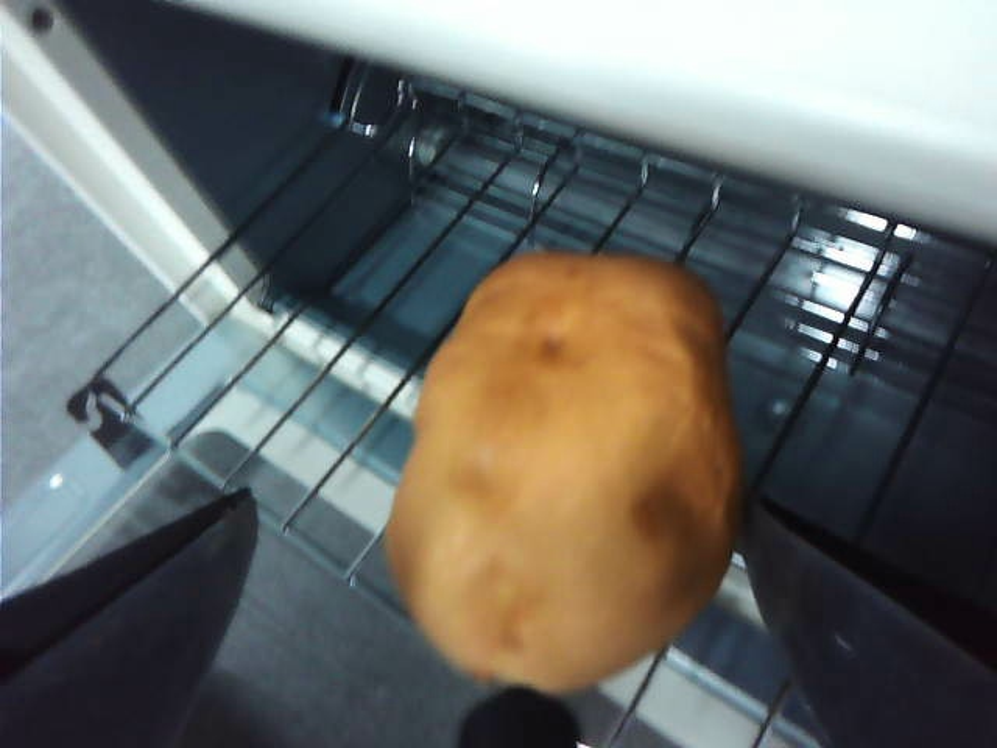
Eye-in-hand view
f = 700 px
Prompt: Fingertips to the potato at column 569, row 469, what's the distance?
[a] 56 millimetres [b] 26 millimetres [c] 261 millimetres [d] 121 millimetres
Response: b

